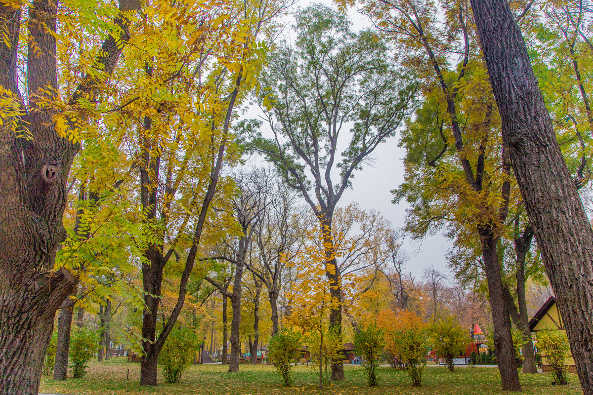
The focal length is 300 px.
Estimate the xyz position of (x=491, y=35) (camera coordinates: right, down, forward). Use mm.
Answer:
(2216, -1835, 3396)

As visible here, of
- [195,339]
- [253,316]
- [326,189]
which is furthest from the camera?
[253,316]

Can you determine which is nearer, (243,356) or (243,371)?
(243,371)

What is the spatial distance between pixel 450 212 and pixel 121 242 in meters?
9.87

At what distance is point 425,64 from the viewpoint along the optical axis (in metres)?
9.70

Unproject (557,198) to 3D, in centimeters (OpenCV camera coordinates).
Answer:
(230, 1, 264)

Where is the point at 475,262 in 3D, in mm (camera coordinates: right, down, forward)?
(9212, 3376, 15445)

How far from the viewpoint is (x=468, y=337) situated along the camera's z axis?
50.7 ft

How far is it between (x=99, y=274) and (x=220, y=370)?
1547cm

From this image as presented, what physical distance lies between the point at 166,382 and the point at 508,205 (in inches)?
468

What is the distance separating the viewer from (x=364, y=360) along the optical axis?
959 cm

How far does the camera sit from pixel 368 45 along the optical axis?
42.1 feet

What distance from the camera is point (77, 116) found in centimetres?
238

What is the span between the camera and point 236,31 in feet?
7.49

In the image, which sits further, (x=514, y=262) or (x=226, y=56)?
(x=514, y=262)

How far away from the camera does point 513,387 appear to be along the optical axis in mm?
7332

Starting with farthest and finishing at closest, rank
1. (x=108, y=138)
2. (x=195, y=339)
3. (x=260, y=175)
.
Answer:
(x=260, y=175), (x=195, y=339), (x=108, y=138)

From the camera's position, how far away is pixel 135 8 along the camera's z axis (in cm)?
385

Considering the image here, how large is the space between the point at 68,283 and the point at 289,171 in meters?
12.2

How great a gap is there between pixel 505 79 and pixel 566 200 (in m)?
1.41

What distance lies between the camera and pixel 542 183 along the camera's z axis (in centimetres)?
272

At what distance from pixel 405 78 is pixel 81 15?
13.1 metres
